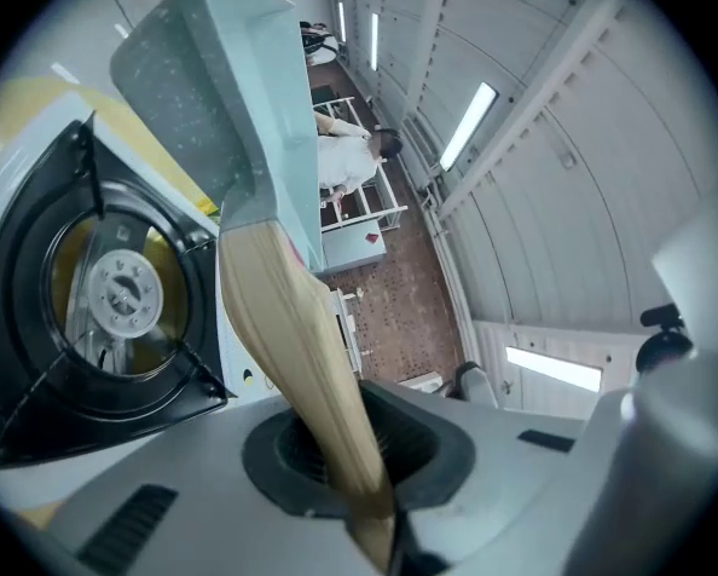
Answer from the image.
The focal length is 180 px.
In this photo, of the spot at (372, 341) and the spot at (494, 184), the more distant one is the spot at (372, 341).
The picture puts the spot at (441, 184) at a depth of 2.69 m.
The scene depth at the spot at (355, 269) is 2.83 m.
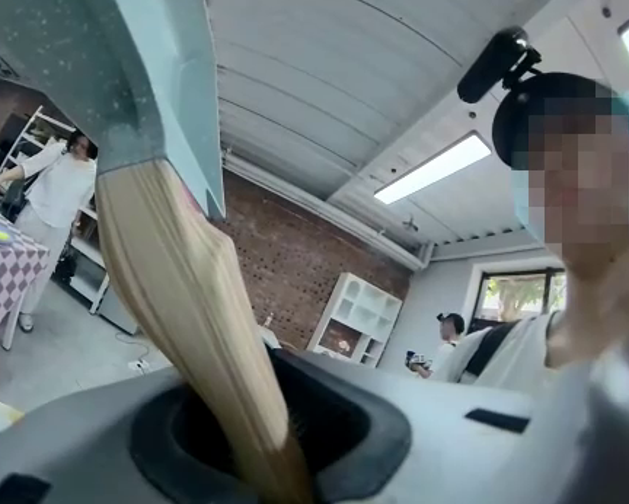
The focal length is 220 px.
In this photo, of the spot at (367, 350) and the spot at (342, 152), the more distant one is the spot at (367, 350).
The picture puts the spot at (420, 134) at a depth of 1.64 m.
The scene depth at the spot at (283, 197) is 2.89 m.
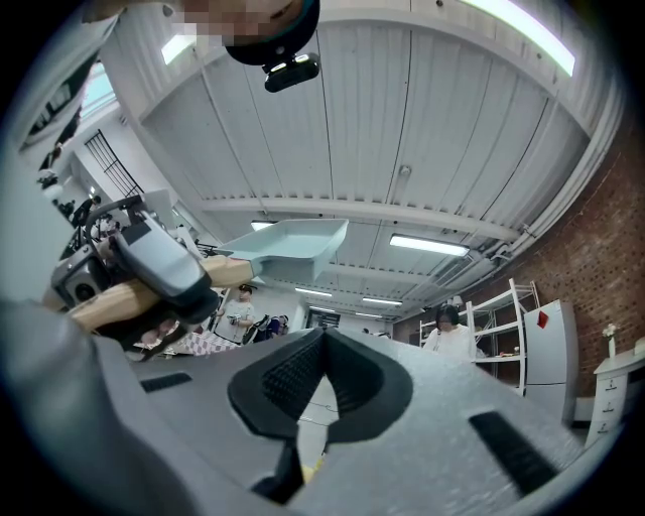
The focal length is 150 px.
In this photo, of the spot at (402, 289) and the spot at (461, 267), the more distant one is the spot at (402, 289).
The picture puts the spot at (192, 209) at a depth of 2.44 m.
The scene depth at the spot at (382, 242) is 2.62 m.
